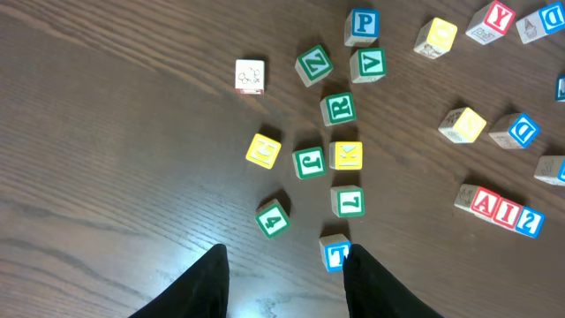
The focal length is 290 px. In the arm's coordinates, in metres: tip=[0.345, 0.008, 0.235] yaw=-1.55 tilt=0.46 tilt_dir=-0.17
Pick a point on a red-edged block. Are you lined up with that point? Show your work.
Red-edged block: at (508, 210)
Spot straight below the gripper: (264, 187)
Offset right in the picture ≈ 0.281 m
Offset up in the picture ≈ -0.024 m
Picture right, in the arm's axes = (cos(yaw), sin(yaw)) = (cos(-1.55), sin(-1.55)) = (0.021, -1.000)
Picture up, in the arm's axes = (-sin(yaw), cos(yaw)) = (1.000, 0.021)
Move = offset right * picture right + offset up * picture up = 0.281 * (0.021, -1.000) + (-0.024) * (1.000, 0.021) = (-0.018, -0.282) m
Target = tip + move = (0.345, 0.008) + (-0.018, -0.282) = (0.327, -0.274) m
Length of the move = sqrt((-0.018)^2 + (-0.282)^2) = 0.283 m
Lined up (within 0.02 m)? 0.283 >= 0.02, so no
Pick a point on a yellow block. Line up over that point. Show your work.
Yellow block: at (263, 150)
Spot straight below the gripper: (264, 187)
Offset right in the picture ≈ -0.002 m
Offset up in the picture ≈ 0.042 m
Picture right, in the arm's axes = (cos(yaw), sin(yaw)) = (cos(-1.55), sin(-1.55)) = (0.021, -1.000)
Picture up, in the arm's axes = (-sin(yaw), cos(yaw)) = (1.000, 0.021)
Move = offset right * picture right + offset up * picture up = -0.002 * (0.021, -1.000) + 0.042 * (1.000, 0.021) = (0.042, 0.003) m
Target = tip + move = (0.345, 0.008) + (0.042, 0.003) = (0.387, 0.011) m
Length of the move = sqrt(0.042^2 + 0.003^2) = 0.042 m
Lined up before moving (within 0.02 m)? 0.042 >= 0.02, so no
